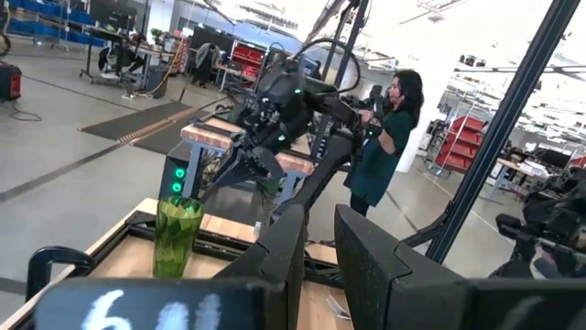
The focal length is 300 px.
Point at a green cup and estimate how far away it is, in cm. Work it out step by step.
Position in the image: (179, 211)
Endpoints: (155, 235), (193, 240)
Apparent size = √((193 − 155)² + (240 − 235)²) = 38 px
Physical size ≈ 7.3 cm
Distance from the camera = focal length × physical size ÷ apparent size = 300 × 7.3 ÷ 38 = 57.6 cm
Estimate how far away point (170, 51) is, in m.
5.321
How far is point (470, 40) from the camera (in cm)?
481.8
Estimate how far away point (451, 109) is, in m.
5.371
